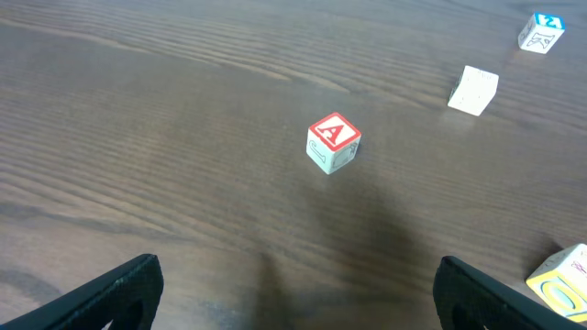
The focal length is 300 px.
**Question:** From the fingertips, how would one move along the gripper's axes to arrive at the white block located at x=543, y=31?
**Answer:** Approximately 27.6 centimetres right, 6.2 centimetres up and 29.1 centimetres forward.

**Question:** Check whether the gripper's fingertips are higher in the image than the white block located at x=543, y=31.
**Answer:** No.

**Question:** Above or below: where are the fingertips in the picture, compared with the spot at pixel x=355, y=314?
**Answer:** The fingertips appear above the spot at pixel x=355, y=314 in the picture.

